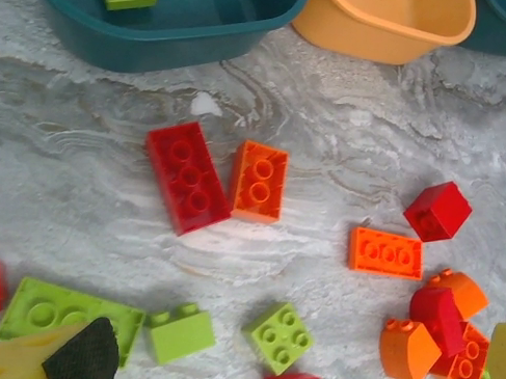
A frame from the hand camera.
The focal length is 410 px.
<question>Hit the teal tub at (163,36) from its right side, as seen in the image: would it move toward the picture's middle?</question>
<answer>No.</answer>
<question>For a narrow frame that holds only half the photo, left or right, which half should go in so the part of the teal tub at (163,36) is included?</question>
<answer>Left.</answer>
